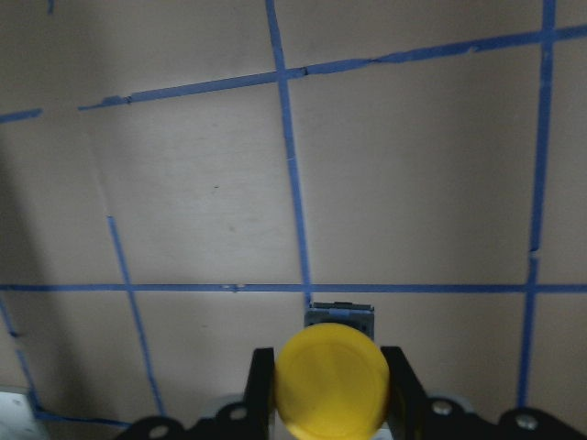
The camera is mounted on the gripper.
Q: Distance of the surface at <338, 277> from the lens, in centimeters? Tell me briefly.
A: It's 49.5 cm away.
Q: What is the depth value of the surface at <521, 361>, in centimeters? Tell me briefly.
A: 47.5 cm, roughly.
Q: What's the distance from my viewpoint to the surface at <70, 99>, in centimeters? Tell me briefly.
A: 50.0 cm or so.
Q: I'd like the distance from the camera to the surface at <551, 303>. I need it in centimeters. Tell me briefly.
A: About 44.3 cm from the camera.
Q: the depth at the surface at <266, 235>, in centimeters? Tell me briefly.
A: The camera is 49.9 cm from the surface at <266, 235>.
